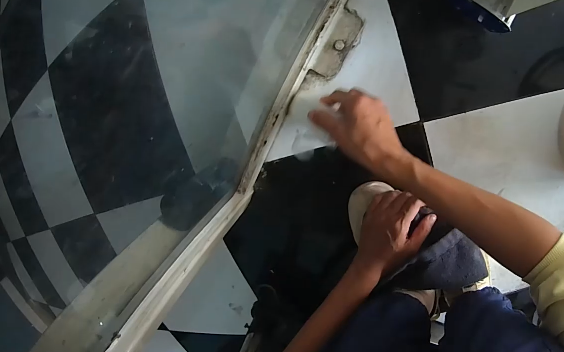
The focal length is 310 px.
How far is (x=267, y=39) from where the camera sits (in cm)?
38.6

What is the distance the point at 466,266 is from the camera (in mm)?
347

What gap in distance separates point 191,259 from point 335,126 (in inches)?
8.89

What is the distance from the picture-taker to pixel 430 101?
38.9 centimetres

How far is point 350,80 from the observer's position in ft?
1.35

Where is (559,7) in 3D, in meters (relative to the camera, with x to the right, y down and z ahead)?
(0.398, -0.260, 0.266)

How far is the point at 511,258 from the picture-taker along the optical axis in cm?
23.2

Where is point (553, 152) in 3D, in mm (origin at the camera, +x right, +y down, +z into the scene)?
(421, -33, 343)

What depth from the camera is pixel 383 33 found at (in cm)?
37.3

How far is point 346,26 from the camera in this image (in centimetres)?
37.9

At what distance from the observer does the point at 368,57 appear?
0.39 m

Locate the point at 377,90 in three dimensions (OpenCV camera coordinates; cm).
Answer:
(13.1, -12.1, 40.4)

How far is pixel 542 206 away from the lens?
1.242ft
